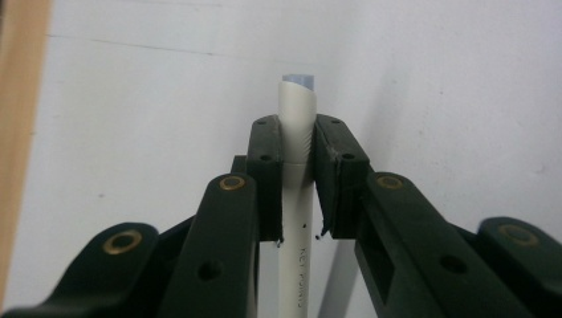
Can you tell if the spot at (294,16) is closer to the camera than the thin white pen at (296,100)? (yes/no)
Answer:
no
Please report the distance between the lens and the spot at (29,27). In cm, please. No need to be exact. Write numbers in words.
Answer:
twenty-four centimetres
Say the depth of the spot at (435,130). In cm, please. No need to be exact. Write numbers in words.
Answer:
fourteen centimetres
